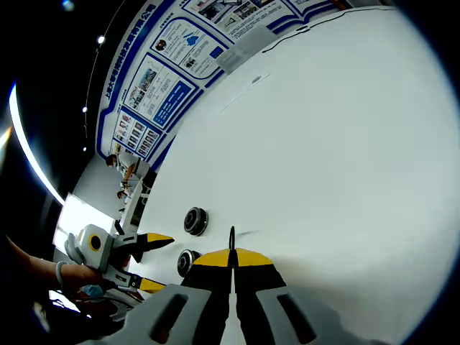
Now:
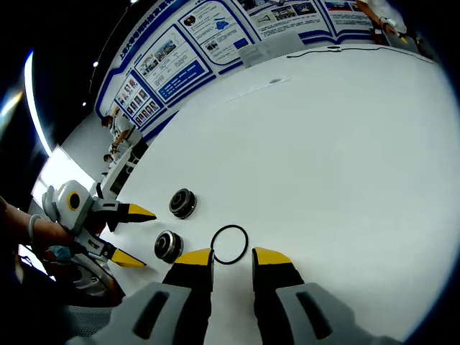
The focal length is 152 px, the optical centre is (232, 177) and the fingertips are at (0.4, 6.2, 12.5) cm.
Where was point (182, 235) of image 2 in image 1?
[200, 250]
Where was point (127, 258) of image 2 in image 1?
[154, 285]
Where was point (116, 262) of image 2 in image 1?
[145, 290]
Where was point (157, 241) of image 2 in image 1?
[178, 261]
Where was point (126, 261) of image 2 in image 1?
[154, 288]
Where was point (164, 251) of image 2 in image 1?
[186, 270]
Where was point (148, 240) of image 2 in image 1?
[170, 263]
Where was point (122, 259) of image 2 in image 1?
[150, 287]
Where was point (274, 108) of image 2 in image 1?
[261, 106]
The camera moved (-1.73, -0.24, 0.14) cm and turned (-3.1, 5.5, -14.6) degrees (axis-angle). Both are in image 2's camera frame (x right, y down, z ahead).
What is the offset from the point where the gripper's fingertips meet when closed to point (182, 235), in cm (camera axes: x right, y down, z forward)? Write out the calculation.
Same point in image 1: (200, 250)
Lens distortion: too large to triangulate
Estimated depth ~ 18.8 cm
Right of the camera ~ -6.8 cm
Down from the camera ~ 7.8 cm
From the fingertips = (right, down, depth) - fingertips = (-6.8, 7.8, 18.8) - (0.4, 6.2, 12.5) = (-7.2, 1.6, 6.3) cm
Between the fingers? no
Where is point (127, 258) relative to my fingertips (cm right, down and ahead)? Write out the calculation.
Same point in image 1: (154, 285)
Lens distortion: too large to triangulate
Estimated depth ~ 14.6 cm
Right of the camera ~ -14.1 cm
Down from the camera ~ 10.8 cm
From the fingertips = (right, down, depth) - fingertips = (-14.1, 10.8, 14.6) - (0.4, 6.2, 12.5) = (-14.5, 4.6, 2.1) cm
Between the fingers? no
